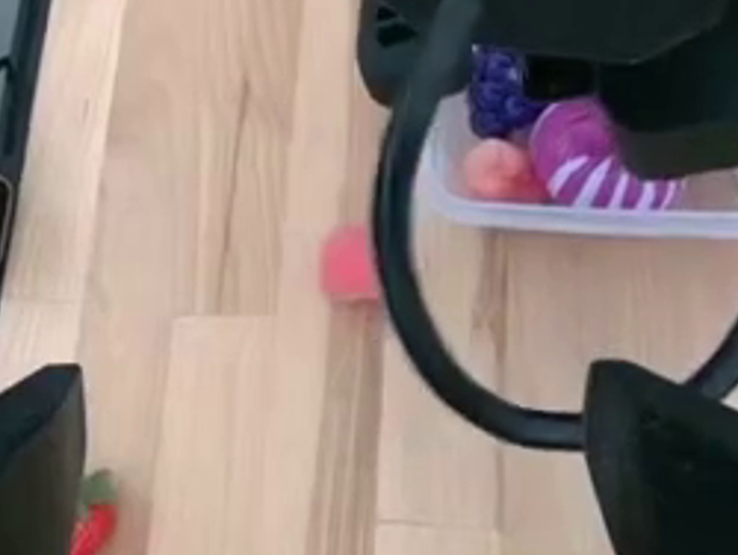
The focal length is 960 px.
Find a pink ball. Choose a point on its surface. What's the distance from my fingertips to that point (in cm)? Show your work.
Where the fingertips would meet: at (331, 400), depth ≈ 10.9 cm
Pink ball: at (580, 169), depth ≈ 32.8 cm
Ahead = object depth - fingertip depth = 32.8 - 10.9 = 21.9 cm
Right of the fingertips ≈ 10.7 cm
Down from the fingertips ≈ -4.2 cm
Straight-line distance = sqrt(ahead^2 + right^2 + down^2) = sqrt(21.9^2 + 10.7^2 + (-4.2)^2) = 24.7 cm
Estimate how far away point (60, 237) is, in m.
0.453
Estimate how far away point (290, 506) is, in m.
0.378
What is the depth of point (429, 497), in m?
0.361
